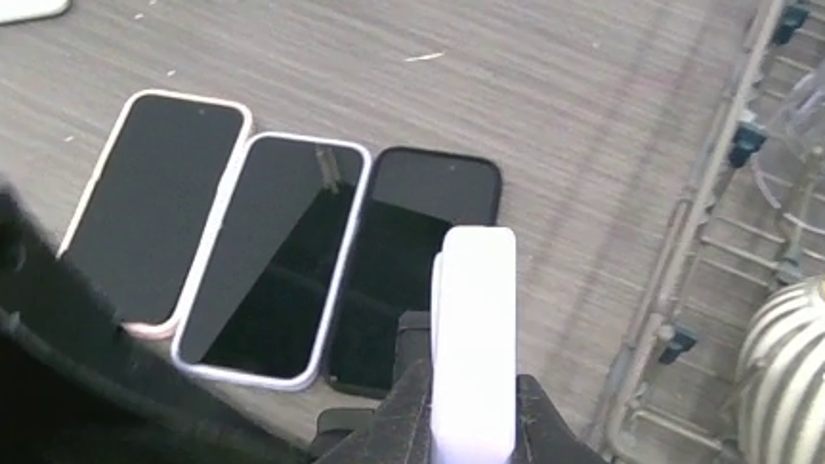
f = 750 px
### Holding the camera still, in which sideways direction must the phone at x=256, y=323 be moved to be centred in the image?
right

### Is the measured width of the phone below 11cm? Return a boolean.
true

